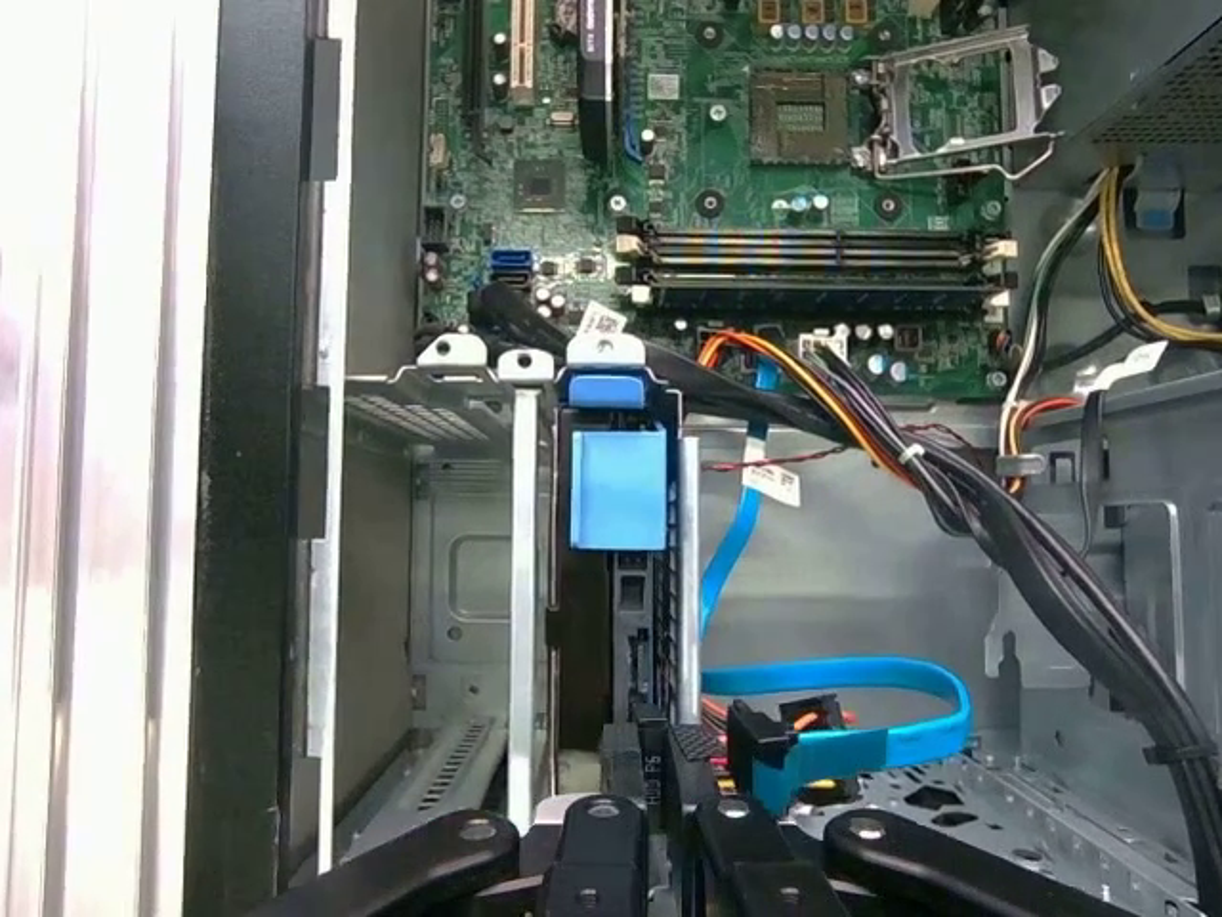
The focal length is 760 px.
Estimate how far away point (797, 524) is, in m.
0.327
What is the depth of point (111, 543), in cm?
32.3
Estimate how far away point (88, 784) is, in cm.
31.5
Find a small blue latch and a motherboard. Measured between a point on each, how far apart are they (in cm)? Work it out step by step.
Small blue latch: at (617, 507), depth ≈ 16.7 cm
Motherboard: at (655, 167), depth ≈ 31.5 cm
Difference in the image plane ≈ 13.6 cm
Depth difference = 31.5 - 16.7 = 14.8 cm
Straight-line distance = sqrt(difference in the image plane^2 + depth difference^2) = sqrt(13.6^2 + 14.8^2) = 20.1 cm
